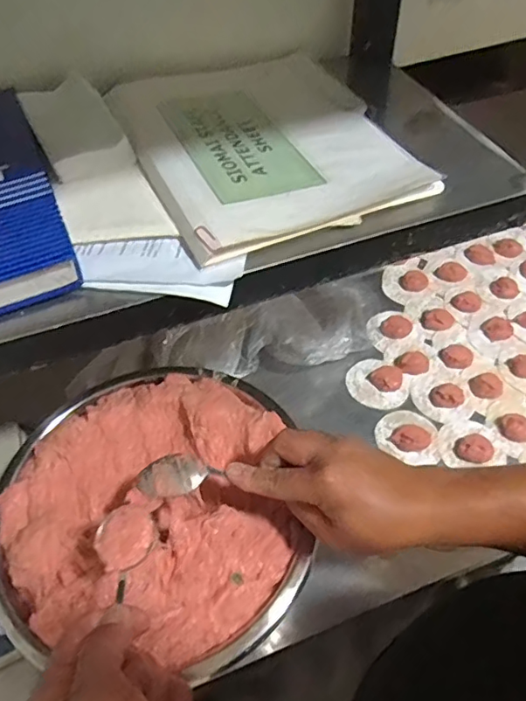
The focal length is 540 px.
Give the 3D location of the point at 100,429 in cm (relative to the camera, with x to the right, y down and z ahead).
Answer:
(-15.8, 7.7, 52.6)

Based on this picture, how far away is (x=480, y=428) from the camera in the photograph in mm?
654

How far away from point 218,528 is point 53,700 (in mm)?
182

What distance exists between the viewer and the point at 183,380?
1.836ft

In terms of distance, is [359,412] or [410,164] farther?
[359,412]

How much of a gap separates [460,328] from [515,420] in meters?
0.16

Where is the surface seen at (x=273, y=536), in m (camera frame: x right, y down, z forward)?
(0.009, 0.157, 0.459)

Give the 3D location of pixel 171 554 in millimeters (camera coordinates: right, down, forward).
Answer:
(-73, 164, 435)

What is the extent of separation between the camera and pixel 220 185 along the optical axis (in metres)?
0.45

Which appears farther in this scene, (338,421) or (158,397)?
(338,421)

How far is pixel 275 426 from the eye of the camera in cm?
51.3

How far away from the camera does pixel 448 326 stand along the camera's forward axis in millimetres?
743

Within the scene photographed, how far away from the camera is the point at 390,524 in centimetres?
39.4

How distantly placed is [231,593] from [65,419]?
22.9 cm

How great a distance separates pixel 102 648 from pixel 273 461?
0.599 ft

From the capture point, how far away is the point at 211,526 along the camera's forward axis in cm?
45.0

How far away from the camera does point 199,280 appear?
399 mm

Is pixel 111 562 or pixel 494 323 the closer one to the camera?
pixel 111 562

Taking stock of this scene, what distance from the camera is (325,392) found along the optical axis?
0.71 m

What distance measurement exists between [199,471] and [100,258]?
0.19m

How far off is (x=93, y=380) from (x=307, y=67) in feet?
1.44

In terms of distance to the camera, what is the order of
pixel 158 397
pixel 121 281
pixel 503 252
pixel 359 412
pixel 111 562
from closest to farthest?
pixel 111 562 → pixel 121 281 → pixel 158 397 → pixel 359 412 → pixel 503 252

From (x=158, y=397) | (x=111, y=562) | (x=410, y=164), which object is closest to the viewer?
(x=111, y=562)
